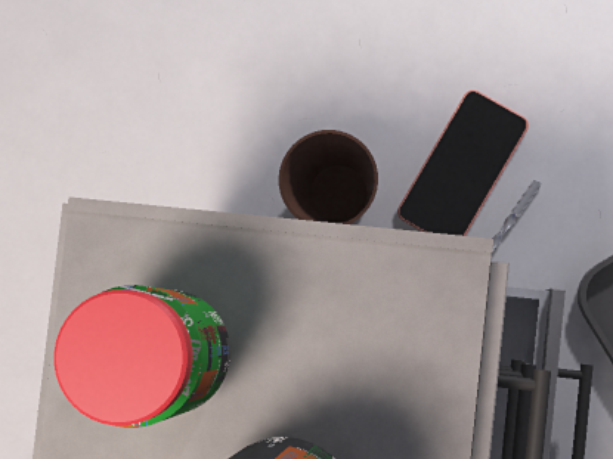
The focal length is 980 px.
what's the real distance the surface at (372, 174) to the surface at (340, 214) Straight line: 9.1cm.
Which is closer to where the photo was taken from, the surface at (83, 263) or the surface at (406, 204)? the surface at (83, 263)
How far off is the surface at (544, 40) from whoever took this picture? About 93.7cm.
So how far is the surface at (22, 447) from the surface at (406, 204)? Best guess: 44.2cm.
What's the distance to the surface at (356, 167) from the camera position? The depth is 92.8cm.
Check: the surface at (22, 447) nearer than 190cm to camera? Yes
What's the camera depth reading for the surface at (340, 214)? Close to 94.1cm.
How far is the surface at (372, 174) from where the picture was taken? Looks like 86.1cm.
